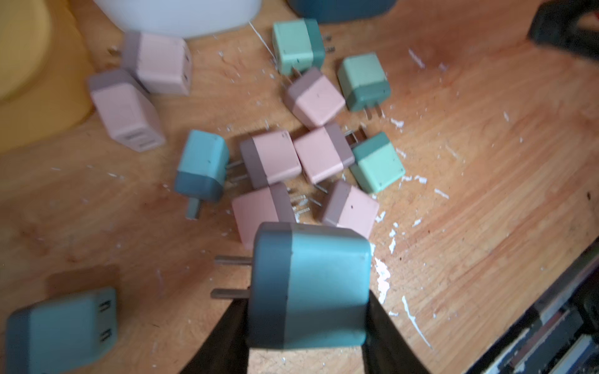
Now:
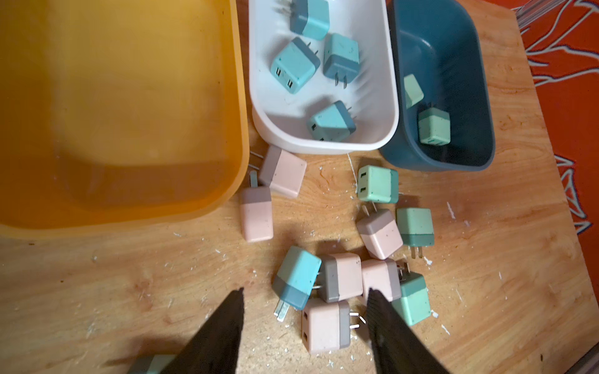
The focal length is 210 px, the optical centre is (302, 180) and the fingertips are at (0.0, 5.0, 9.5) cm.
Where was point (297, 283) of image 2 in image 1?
[191, 167]
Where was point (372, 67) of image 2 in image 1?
out of view
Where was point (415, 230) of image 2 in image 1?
[358, 82]
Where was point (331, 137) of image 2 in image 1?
out of view
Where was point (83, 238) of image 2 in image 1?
out of view
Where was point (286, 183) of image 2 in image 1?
[160, 68]
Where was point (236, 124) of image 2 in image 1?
out of view
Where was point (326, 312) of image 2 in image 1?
[254, 197]
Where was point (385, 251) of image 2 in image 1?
[320, 114]
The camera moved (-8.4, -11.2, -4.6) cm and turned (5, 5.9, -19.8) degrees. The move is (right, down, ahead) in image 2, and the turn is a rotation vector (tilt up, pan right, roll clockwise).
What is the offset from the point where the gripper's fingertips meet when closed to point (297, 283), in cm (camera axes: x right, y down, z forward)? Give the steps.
In image 1: (191, 167)
Lens distortion: small
With the camera's turn undone = (191, 167) rotated by (-5, -5.9, 19.8) degrees = (172, 142)
Shift in y = 142 - 283 = -141 px
Pixels from centre = 142 - 180 = -38 px
Depth = (focal length * move down - pixels from centre * move ahead) / shift = (210 * (-11.2) - (-38) * (-4.6)) / (-141) = (-2352 - 174.8) / (-141) = -2526.8 / (-141) = 17.9 cm
Right of the camera: about -0.4 cm
Down from the camera: about 8.2 cm
Offset = (right, down, depth) - fingertips = (-0.4, 8.2, 17.9) - (0.0, 5.0, 9.5) = (-0.4, 3.2, 8.4) cm
If I closed now, would that point be between the fingertips? no
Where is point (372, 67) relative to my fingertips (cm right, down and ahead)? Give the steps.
In image 1: out of view, so can't triangulate
Depth by eye: about 26.5 cm
Right of the camera: about 8.8 cm
Down from the camera: about -13.5 cm
Offset = (right, down, depth) - fingertips = (8.8, -13.5, 26.5) - (0.0, 5.0, 9.5) = (8.8, -18.5, 17.0) cm
If I closed now, would that point be between the fingertips? no
